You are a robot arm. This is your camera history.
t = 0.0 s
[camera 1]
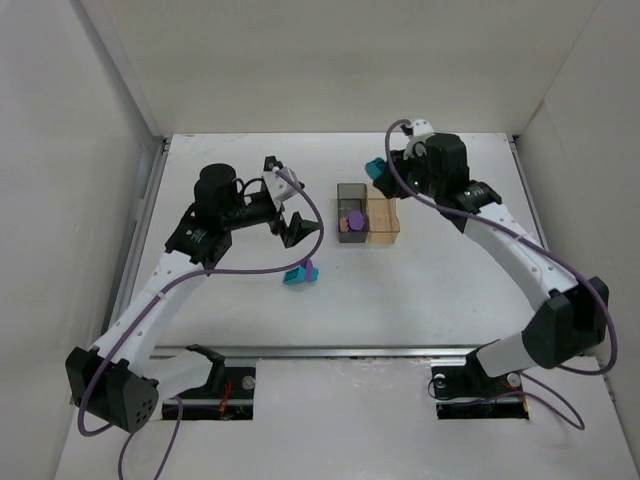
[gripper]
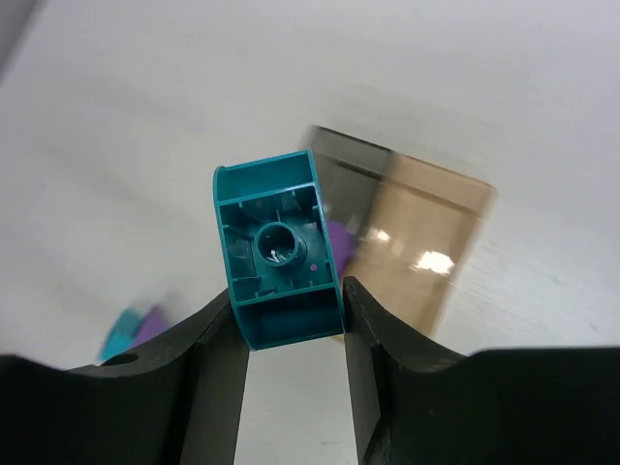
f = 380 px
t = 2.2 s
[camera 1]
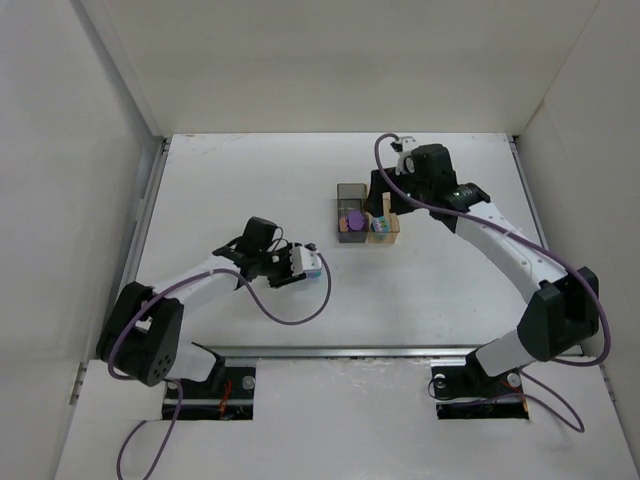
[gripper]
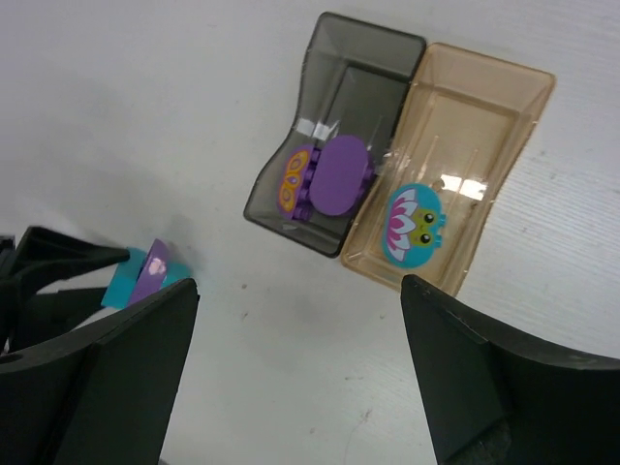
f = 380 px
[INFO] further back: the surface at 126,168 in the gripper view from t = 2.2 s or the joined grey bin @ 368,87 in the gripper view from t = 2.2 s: The surface at 126,168 in the gripper view from t = 2.2 s.
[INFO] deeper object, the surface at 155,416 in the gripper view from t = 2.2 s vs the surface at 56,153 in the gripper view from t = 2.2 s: The surface at 56,153 in the gripper view from t = 2.2 s.
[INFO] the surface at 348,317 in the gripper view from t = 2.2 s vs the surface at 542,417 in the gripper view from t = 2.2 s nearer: The surface at 542,417 in the gripper view from t = 2.2 s.
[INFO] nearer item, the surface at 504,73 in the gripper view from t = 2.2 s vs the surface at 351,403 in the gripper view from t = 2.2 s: The surface at 504,73 in the gripper view from t = 2.2 s.
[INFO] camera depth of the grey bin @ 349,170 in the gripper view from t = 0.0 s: 41 cm.
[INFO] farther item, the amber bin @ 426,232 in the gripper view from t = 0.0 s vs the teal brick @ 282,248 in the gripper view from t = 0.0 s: The amber bin.
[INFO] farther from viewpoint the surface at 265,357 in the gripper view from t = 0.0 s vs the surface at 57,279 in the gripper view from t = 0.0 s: The surface at 57,279 in the gripper view from t = 0.0 s.
